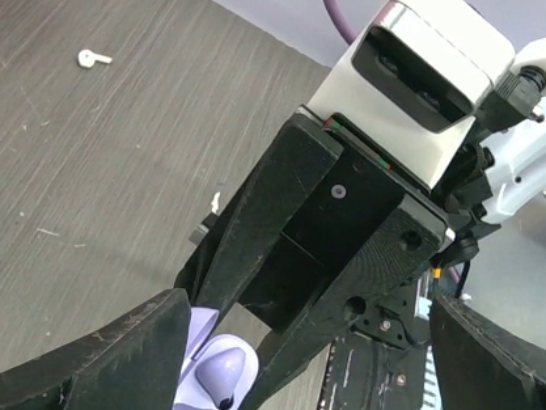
[request] Compare the depth of the point at (60,379) and the point at (26,279). Which is farther?
[reply] the point at (26,279)
[request] farther from camera: the point at (200,383) or the point at (68,98)?
[reply] the point at (68,98)
[request] Measure how far the point at (60,379) and the point at (200,383) are from each other. Roughly is fine.
[reply] 8 centimetres
[request] Find the depth of the point at (70,328). Roughly is fine.
[reply] 40 centimetres
[request] i need the depth for the point at (203,46)
Roughly is fine.
[reply] 61 centimetres
[request] Depth estimate for the point at (541,229), please. Roughly is fine.
[reply] 70 centimetres
[request] For the log: distance between the point at (70,328) and the point at (68,98)? Roughly is fine.
[reply] 22 centimetres
